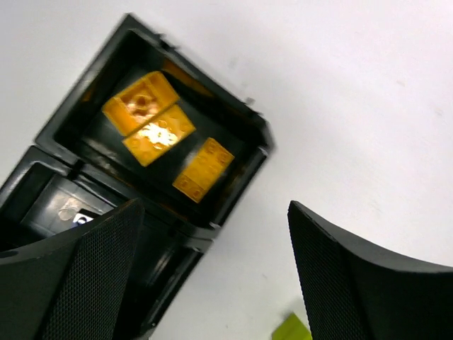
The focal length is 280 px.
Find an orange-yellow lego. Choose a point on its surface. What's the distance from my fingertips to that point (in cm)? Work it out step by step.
Where the fingertips would meet: at (214, 204), depth ~ 14.9 cm
Orange-yellow lego: at (194, 182), depth ~ 28.6 cm
Ahead = object depth - fingertip depth = 28.6 - 14.9 = 13.7 cm
Right of the fingertips ~ -2.6 cm
Down from the fingertips ~ -0.7 cm
Total distance = sqrt(ahead**2 + right**2 + down**2) = sqrt(13.7**2 + (-2.6)**2 + (-0.7)**2) = 14.0 cm
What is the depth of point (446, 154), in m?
0.408
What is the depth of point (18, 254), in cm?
7.8
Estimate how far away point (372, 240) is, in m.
0.385
